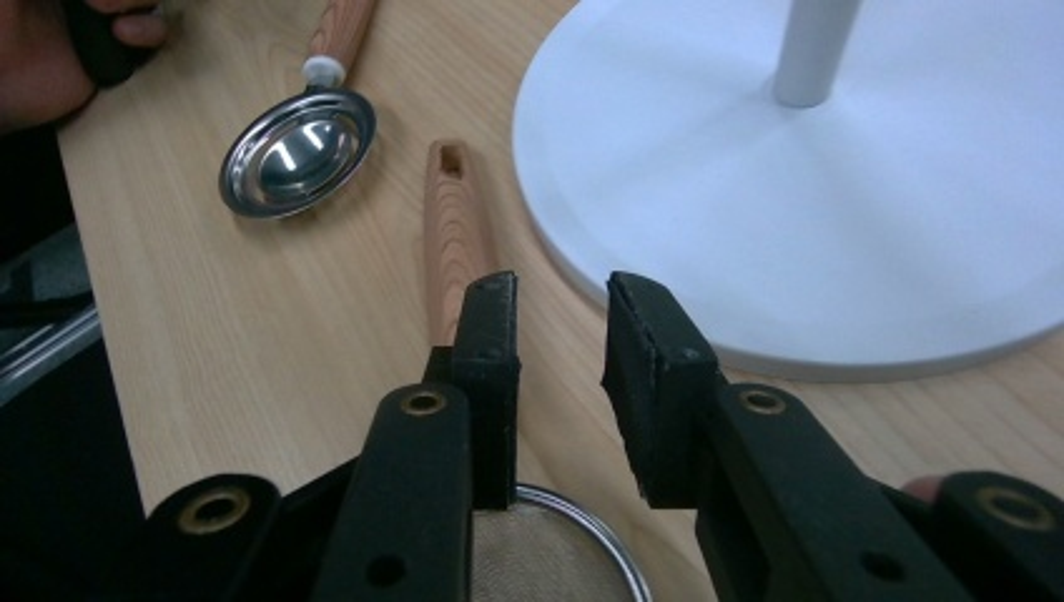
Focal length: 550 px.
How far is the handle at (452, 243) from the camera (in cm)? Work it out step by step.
True size ≈ 2.3 cm
Endpoints: (425, 243), (493, 243)
Size in the image = 493 - 425 = 68 px
Distance from the camera = focal length · true size / size in the image = 550 · 2.3 / 68 = 18.6 cm
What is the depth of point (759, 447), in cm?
6.3
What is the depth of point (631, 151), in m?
0.20
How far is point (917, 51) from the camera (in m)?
0.19
